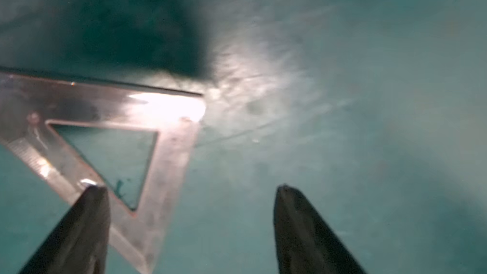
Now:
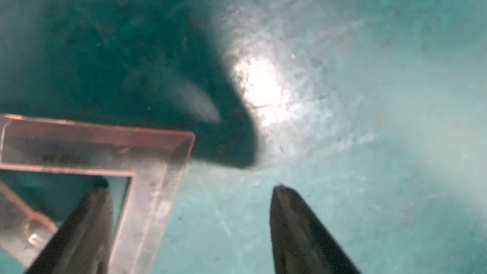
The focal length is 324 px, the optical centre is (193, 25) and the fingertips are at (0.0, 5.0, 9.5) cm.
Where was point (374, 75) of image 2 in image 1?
[345, 49]
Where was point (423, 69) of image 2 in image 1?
[382, 44]
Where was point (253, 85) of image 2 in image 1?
[249, 58]
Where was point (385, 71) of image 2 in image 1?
[353, 46]
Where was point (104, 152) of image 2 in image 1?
[137, 112]
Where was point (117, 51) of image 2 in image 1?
[147, 32]
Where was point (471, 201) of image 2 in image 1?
[432, 158]
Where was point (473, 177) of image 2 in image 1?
[434, 137]
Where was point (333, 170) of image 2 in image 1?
[317, 130]
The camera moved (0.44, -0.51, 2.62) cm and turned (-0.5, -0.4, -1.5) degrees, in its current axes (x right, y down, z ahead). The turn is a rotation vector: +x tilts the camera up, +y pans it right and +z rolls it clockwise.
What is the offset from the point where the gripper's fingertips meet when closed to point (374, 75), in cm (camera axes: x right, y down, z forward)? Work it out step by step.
Match in image 1: (345, 49)
Lens distortion: small
Corrected for the turn = (345, 49) rotated by (0.5, 0.4, 1.5) degrees = (347, 50)
Shift in x = 347 − 374 = -27 px
Pixels from centre = 347 − 193 = 154 px
Depth = (focal length × move right − pixels from centre × move ahead) ÷ shift = (324 × 0.44 − 154 × 2.62) ÷ (-27) = (142.56 − 403.48) ÷ (-27) = -260.92 ÷ (-27) = 9.7 cm
Right of the camera = (x − centre x) × depth ÷ focal length = (374 − 193) × 9.7 ÷ 324 = 5.4 cm
Down from the camera = (y − centre y) × depth ÷ focal length = (75 − 25) × 9.7 ÷ 324 = 1.5 cm
From the fingertips = (right, down, depth) − fingertips = (5.4, 1.5, 9.7) − (0.0, 5.0, 9.5) = (5.4, -3.5, 0.2) cm
Would closing now pinch that exact spot? no
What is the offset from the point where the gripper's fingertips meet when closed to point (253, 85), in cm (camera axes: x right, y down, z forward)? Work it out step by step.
Match in image 1: (249, 58)
Lens distortion: small
Corrected for the turn = (249, 58) rotated by (0.5, 0.4, 1.5) degrees = (250, 57)
Shift in y = 57 − 85 = -28 px
Pixels from centre = 57 − 25 = 32 px
Depth = (focal length × move down − pixels from centre × move ahead) ÷ shift = (324 × (-0.51) − 32 × 2.62) ÷ (-28) = (-165.24 − 83.84) ÷ (-28) = -249.08 ÷ (-28) = 8.9 cm
Right of the camera = (x − centre x) × depth ÷ focal length = (253 − 193) × 8.9 ÷ 324 = 1.6 cm
Down from the camera = (y − centre y) × depth ÷ focal length = (85 − 25) × 8.9 ÷ 324 = 1.6 cm
From the fingertips = (right, down, depth) − fingertips = (1.6, 1.6, 8.9) − (0.0, 5.0, 9.5) = (1.6, -3.4, -0.6) cm
Would closing now pinch that exact spot? no
